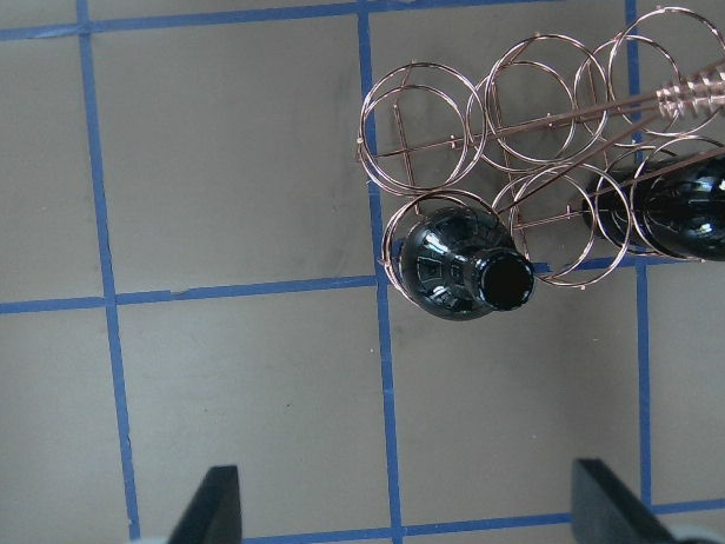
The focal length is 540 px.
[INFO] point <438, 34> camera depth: 47.7 centimetres
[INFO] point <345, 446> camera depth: 50.8 centimetres
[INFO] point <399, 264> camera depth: 35.2 centimetres
